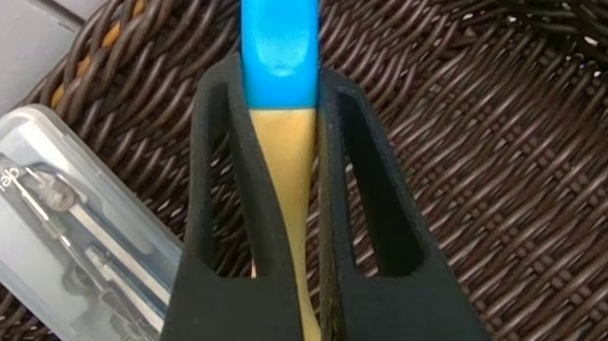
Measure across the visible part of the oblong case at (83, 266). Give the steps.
True size: about 3.7 cm
Edge pixels: (33, 313), (146, 208)
Size in the image = sqrt((146 - 33)^2 + (313 - 208)^2) = 154 px
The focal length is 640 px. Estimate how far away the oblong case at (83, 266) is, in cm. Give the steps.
Distance from the camera = focal length * true size / size in the image = 640 * 3.7 / 154 = 15.4 cm
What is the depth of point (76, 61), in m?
0.17
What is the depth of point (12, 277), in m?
0.15
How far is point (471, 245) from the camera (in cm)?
19.3
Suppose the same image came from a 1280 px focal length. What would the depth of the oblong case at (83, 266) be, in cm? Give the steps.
Distance from the camera = focal length * true size / size in the image = 1280 * 3.7 / 154 = 30.8 cm
